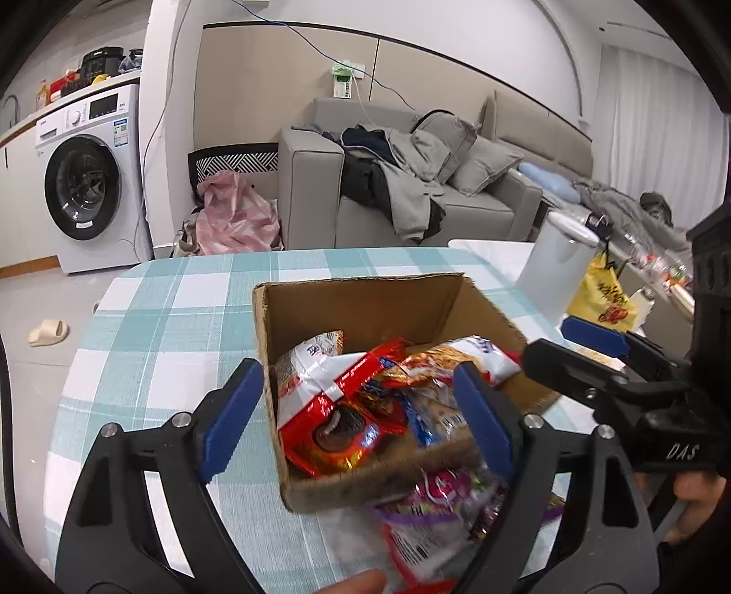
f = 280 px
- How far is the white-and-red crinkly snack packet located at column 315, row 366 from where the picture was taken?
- 197 millimetres, roughly.
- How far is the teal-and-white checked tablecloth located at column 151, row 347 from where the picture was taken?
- 270 millimetres, roughly.
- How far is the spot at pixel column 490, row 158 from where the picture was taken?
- 1338 millimetres, roughly.
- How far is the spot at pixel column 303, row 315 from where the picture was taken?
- 250 millimetres, roughly.
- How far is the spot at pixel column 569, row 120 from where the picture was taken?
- 1944 millimetres, roughly.
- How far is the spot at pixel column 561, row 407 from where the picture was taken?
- 282 millimetres, roughly.
